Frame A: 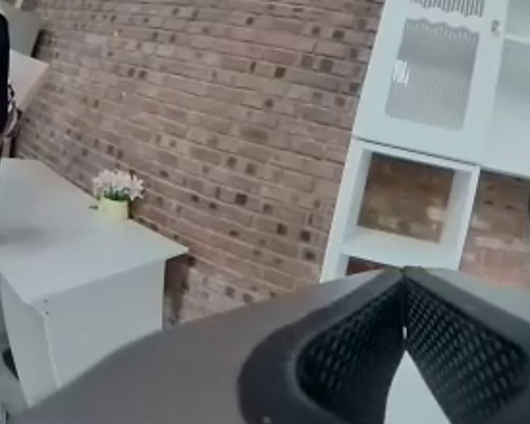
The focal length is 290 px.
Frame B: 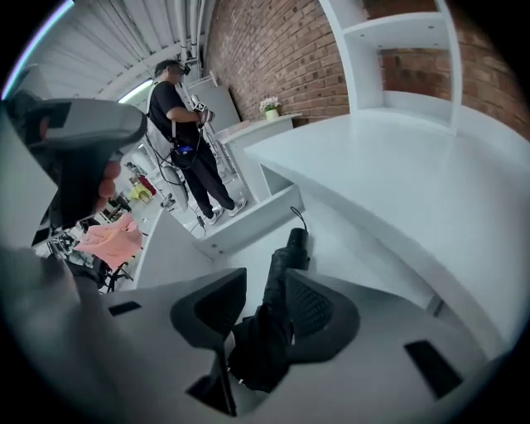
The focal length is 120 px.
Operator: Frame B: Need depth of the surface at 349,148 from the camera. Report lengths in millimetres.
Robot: approx. 127 millimetres
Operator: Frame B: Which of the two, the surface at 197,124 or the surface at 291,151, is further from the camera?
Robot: the surface at 197,124
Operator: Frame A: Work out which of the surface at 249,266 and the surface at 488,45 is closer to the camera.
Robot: the surface at 488,45
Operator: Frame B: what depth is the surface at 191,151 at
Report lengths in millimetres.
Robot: approx. 803 millimetres
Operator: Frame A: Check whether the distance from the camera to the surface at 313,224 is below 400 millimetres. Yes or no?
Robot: no
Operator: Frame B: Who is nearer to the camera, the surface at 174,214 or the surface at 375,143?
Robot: the surface at 375,143
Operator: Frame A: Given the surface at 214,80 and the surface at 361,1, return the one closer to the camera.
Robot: the surface at 361,1
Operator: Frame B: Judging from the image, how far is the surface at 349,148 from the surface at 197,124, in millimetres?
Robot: approx. 1108 millimetres
